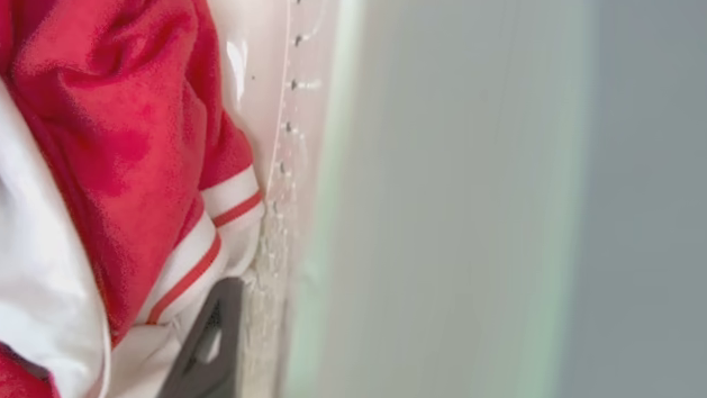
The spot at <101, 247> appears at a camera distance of 14.6 centimetres.
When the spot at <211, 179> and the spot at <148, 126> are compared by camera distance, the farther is the spot at <211, 179>.
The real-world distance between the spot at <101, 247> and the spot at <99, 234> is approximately 0.4 centimetres.
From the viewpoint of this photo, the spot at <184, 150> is 15.0 centimetres away.
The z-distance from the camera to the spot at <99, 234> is 14.5 centimetres.
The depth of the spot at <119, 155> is 14.4 centimetres.
